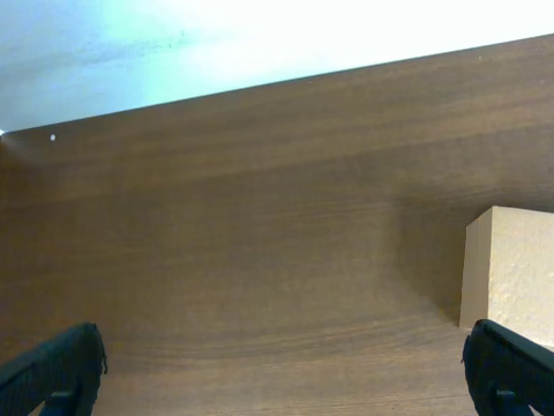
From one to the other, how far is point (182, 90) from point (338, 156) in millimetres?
281

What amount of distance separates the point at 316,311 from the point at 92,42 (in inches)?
18.66

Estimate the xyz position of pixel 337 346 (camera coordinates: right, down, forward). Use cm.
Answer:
(7.8, 17.8, 47.9)

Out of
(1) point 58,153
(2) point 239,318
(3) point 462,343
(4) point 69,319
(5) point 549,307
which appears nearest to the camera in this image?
(5) point 549,307

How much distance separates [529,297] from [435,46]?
0.399 meters

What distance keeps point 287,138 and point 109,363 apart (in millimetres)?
415

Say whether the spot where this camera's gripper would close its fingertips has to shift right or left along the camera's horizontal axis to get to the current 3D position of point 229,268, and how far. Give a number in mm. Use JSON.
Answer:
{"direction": "left", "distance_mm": 71}

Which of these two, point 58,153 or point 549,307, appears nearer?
point 549,307

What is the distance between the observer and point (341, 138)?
568 millimetres

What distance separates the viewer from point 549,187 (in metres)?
0.489

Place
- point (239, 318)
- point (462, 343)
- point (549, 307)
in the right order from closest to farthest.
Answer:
1. point (549, 307)
2. point (462, 343)
3. point (239, 318)

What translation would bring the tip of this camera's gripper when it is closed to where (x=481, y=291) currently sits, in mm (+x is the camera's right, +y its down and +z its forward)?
(216, 56, 295)

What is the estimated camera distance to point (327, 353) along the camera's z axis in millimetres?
479

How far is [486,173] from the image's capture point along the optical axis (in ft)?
1.676

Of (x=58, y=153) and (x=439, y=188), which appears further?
(x=58, y=153)

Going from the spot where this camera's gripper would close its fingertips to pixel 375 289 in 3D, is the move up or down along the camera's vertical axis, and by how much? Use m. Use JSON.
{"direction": "down", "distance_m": 0.074}

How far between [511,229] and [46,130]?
0.740 meters

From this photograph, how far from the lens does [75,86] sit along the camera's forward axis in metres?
0.595

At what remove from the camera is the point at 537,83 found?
1.761 ft

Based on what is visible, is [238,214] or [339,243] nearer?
[339,243]

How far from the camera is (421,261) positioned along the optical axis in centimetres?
49.2

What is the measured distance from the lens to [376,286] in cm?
49.4

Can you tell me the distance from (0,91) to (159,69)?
255 millimetres

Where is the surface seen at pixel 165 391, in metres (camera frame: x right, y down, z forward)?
(-0.148, 0.243, 0.501)

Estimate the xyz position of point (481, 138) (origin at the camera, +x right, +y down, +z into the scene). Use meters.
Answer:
(0.296, -0.101, 0.528)

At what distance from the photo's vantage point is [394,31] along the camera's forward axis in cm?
53.4

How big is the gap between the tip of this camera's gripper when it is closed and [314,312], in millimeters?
419
